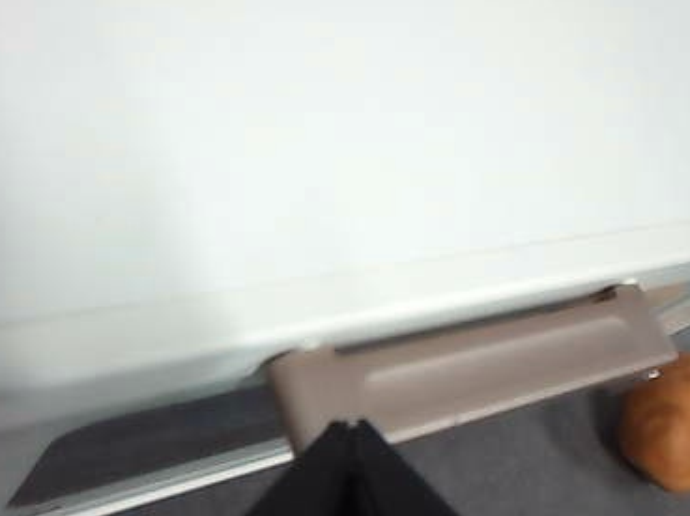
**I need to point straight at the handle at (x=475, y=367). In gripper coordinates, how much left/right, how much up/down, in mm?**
right: 32; down: 29

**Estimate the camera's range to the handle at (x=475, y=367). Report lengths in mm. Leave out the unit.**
223

